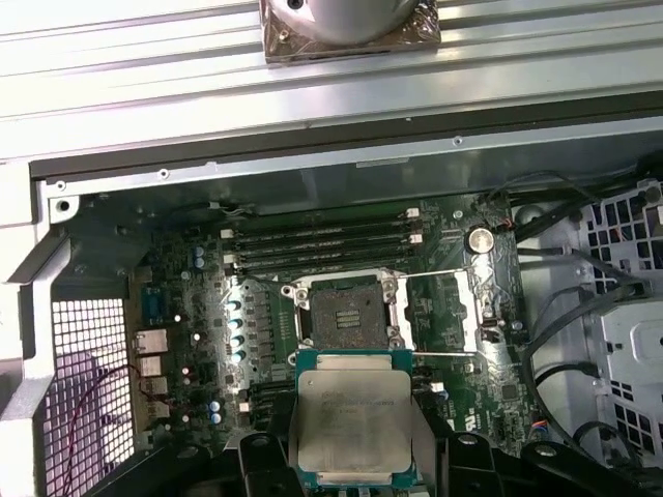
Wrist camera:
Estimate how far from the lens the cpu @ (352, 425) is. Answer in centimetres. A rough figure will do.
Somewhere near 16cm.
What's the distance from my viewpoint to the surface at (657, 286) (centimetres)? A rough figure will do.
Roughly 27cm from the viewpoint.
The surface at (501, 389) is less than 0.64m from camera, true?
Yes.
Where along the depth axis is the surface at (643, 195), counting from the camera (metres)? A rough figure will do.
The depth is 0.27m.
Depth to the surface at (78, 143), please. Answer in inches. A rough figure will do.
About 14in from the camera.
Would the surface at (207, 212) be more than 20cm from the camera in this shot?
Yes.
